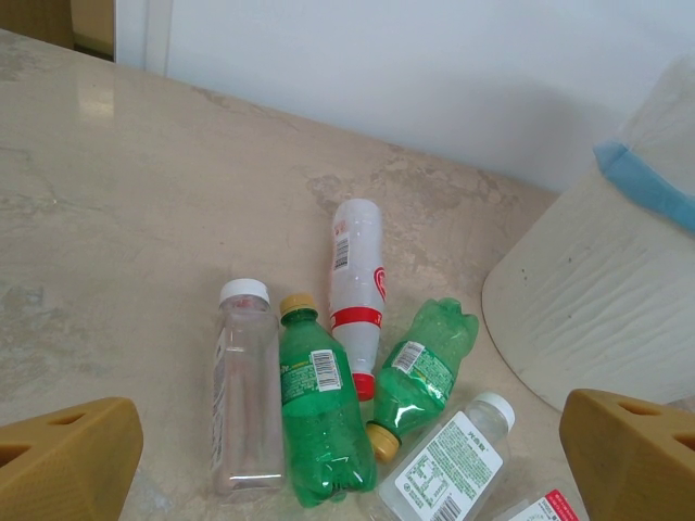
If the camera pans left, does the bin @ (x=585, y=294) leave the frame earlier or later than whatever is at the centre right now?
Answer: Earlier.
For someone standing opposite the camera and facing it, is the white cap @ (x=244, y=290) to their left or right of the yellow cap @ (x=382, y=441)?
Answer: Right.
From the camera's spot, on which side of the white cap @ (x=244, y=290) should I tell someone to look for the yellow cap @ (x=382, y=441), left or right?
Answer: Right.
